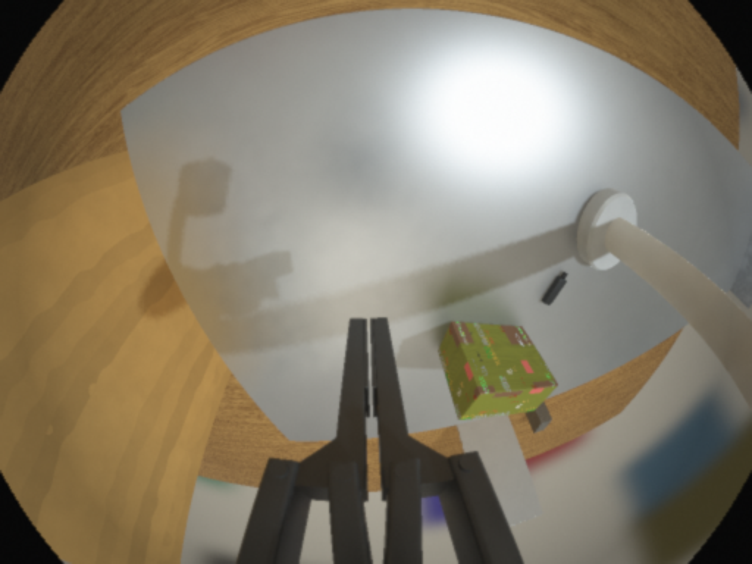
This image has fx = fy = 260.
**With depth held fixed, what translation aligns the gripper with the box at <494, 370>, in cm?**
right 10.8 cm, down 9.9 cm

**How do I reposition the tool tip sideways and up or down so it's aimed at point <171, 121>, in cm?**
left 15.6 cm, up 11.2 cm

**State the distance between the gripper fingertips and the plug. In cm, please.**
roughly 23.4 cm

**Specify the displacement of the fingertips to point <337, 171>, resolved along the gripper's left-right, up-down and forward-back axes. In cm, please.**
left 2.0 cm, up 5.0 cm, forward 11.3 cm

